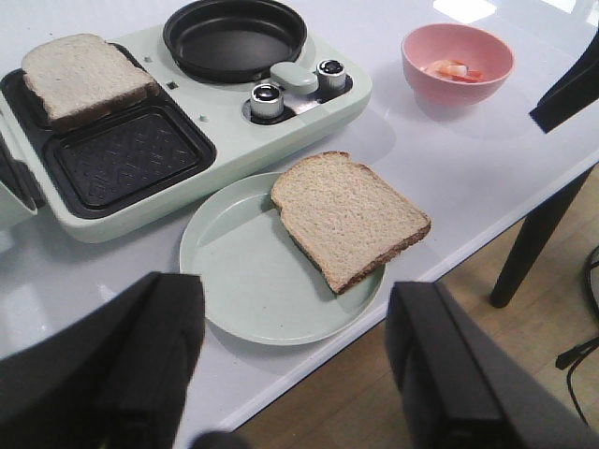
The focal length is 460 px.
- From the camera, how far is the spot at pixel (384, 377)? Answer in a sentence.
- From where the picture was taken, the spot at pixel (384, 377) is about 1147 mm away.
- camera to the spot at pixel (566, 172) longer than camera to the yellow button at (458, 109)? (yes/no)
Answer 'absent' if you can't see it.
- absent
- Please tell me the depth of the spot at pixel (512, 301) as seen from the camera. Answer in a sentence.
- The spot at pixel (512, 301) is at a depth of 1303 mm.
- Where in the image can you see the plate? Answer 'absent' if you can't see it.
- (235, 282)
